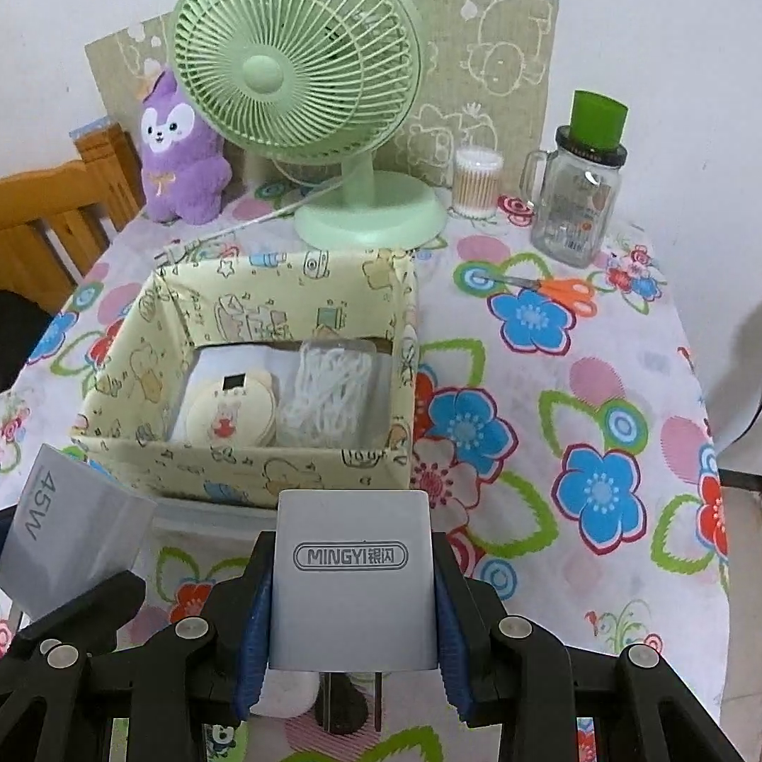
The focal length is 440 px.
Edge to edge, the white MINGYI charger spans 4 cm.
The 3D distance between the round cream gadget at column 231, row 413 and the cotton-swab jar at column 475, row 180 comes to 36 cm.
Of the purple plush and the yellow patterned storage box, the more distant from the viewpoint is the purple plush.
The 3D distance between the green desk fan at column 299, row 91 and the purple plush at column 178, row 155 comes to 26 cm.
Ranking the cotton-swab jar and the round cream gadget by depth, the farther comes out as the cotton-swab jar.
Of the wooden chair and the green desk fan, the one farther from the camera is the wooden chair.
